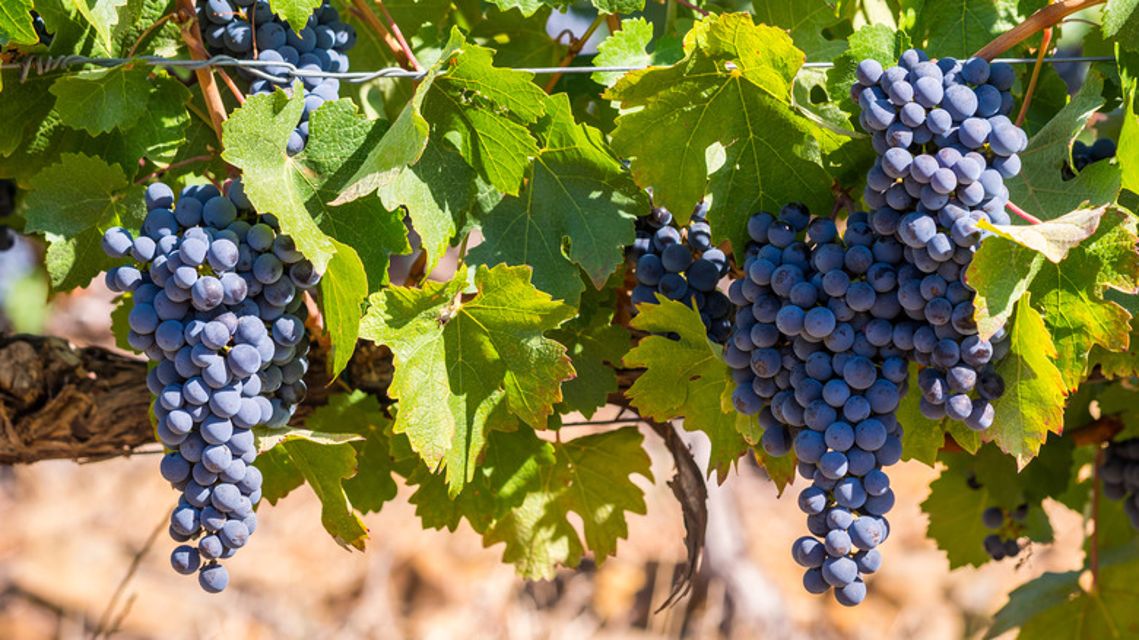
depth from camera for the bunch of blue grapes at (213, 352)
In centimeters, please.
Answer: 68.0 cm
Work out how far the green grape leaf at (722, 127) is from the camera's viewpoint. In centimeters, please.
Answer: 71.0 cm
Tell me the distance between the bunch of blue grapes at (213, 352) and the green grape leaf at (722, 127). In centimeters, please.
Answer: 27.6 cm
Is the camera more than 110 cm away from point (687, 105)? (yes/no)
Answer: no
